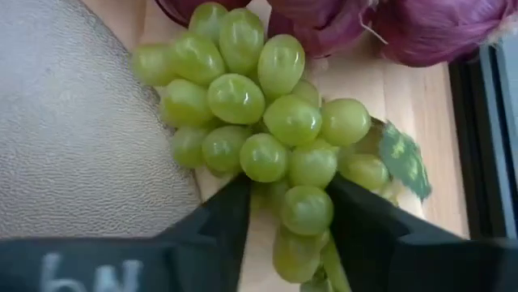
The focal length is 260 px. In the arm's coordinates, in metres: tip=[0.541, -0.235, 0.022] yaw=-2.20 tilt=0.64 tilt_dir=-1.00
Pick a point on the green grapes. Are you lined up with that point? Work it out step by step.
Green grapes: pixel (268, 122)
Where the gripper would land if lowered straight down: (283, 190)
Error right in the image ≈ -0.012 m
Error up in the image ≈ 0.022 m
Image right, in the arm's axes = (cos(yaw), sin(yaw)) = (cos(-2.20), sin(-2.20)) = (-0.589, -0.808)
Image up, in the arm's axes = (-sin(yaw), cos(yaw)) = (0.808, -0.589)
Move = error right * image right + error up * image up = -0.012 * (-0.589, -0.808) + 0.022 * (0.808, -0.589) = (0.025, -0.003) m
Target = tip + move = (0.541, -0.235) + (0.025, -0.003) = (0.566, -0.238) m
Length of the move = sqrt(0.025^2 + (-0.003)^2) = 0.025 m
Lined up (within 0.02 m)? 0.025 >= 0.02, so no
